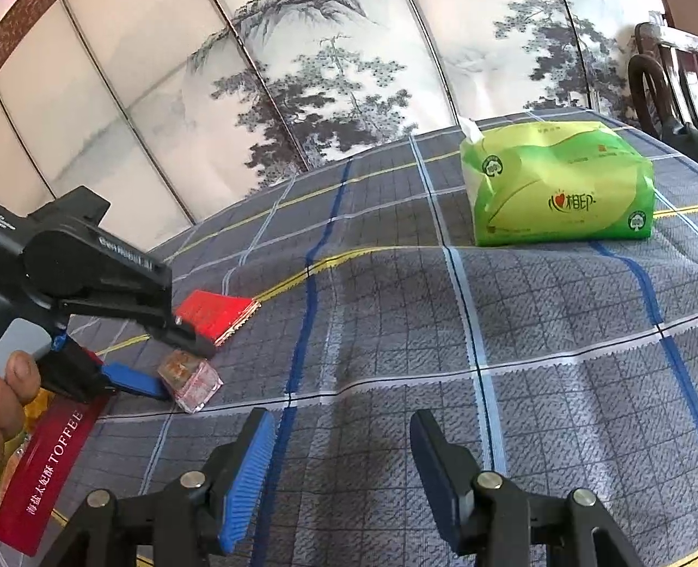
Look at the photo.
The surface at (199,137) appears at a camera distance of 36.7 in.
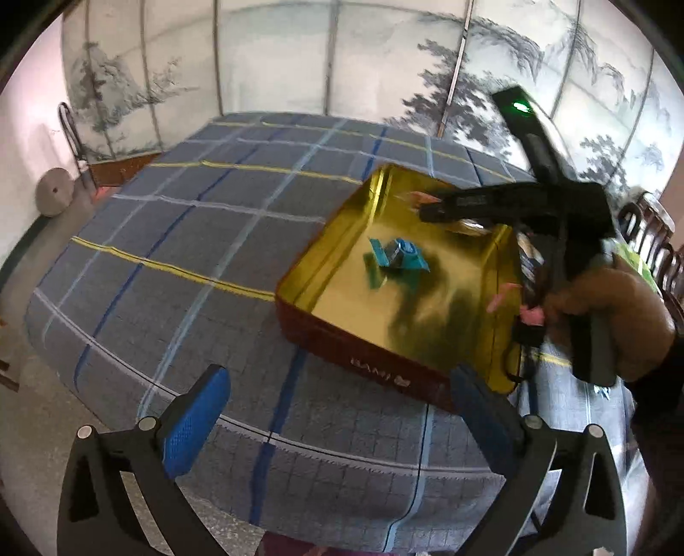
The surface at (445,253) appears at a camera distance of 11.1 in.
